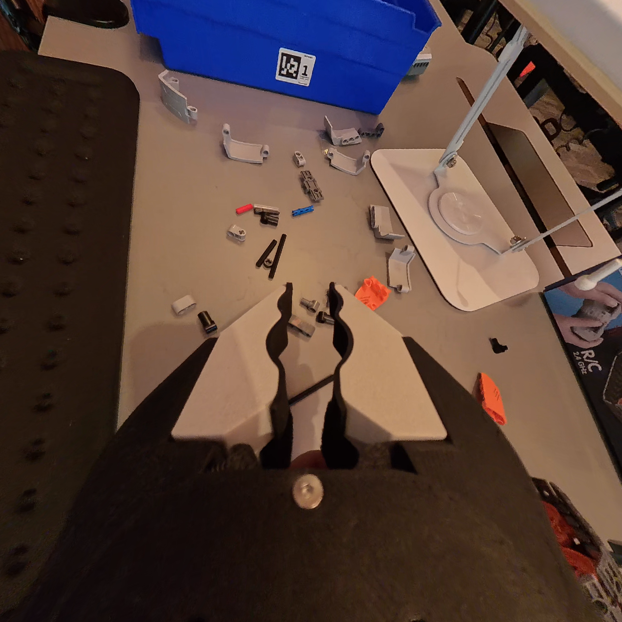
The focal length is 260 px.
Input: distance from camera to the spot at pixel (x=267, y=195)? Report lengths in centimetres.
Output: 25.4 cm
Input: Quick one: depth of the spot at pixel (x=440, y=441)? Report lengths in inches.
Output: 2.5 in
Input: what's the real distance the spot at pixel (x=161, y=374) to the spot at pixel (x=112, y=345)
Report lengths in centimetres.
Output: 3.3 cm
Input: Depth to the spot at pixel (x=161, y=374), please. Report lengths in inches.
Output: 6.8 in
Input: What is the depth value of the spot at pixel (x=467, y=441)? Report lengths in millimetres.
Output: 62 mm
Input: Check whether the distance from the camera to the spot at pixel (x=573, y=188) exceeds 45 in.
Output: no
